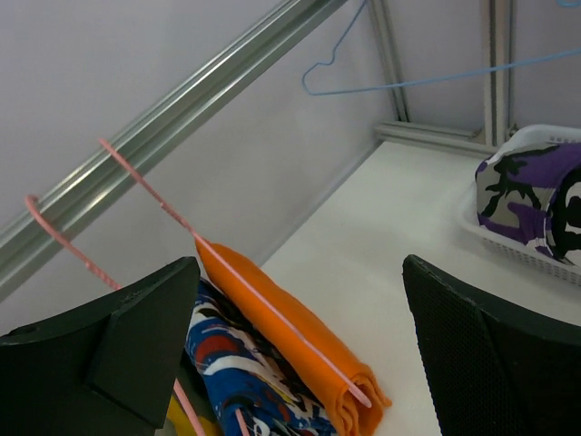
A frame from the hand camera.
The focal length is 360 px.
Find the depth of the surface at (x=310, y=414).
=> 0.407 meters
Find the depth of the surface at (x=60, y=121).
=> 0.507 meters
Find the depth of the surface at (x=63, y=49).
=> 0.480 meters
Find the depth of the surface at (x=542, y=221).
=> 0.432 meters
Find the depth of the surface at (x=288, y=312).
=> 0.376 meters
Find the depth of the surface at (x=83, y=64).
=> 0.501 meters
